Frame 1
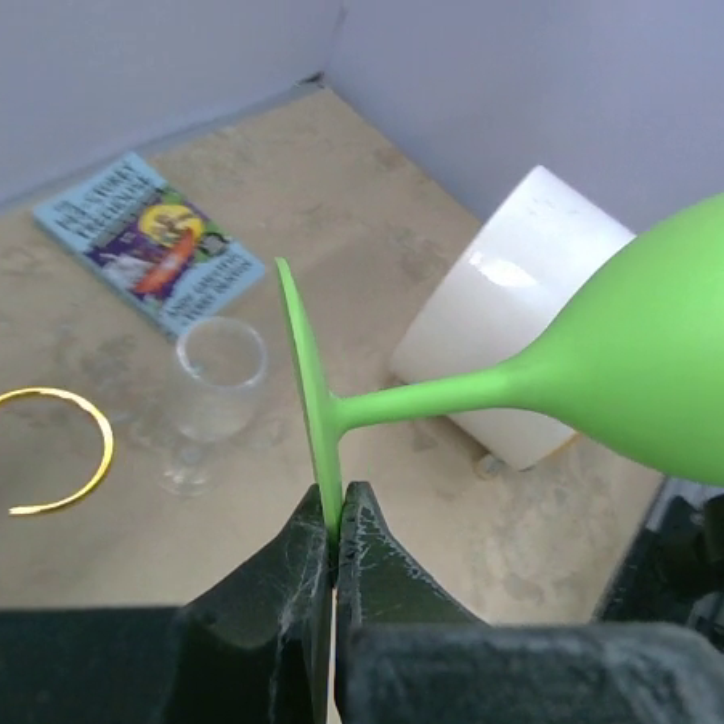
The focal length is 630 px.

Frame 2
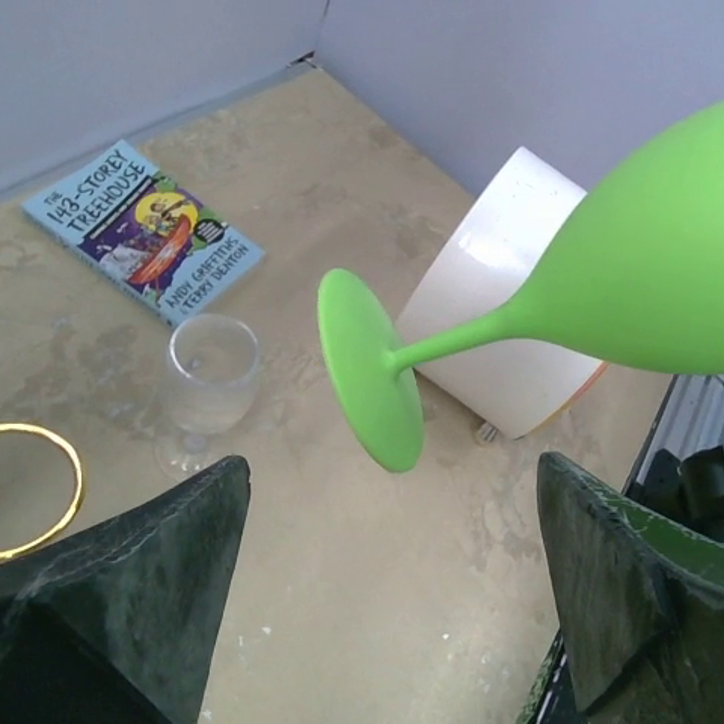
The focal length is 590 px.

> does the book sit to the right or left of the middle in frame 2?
Left.
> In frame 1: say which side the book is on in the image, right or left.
Left.
